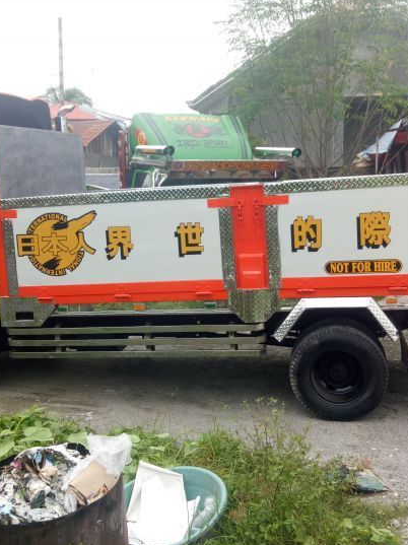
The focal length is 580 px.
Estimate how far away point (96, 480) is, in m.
2.742
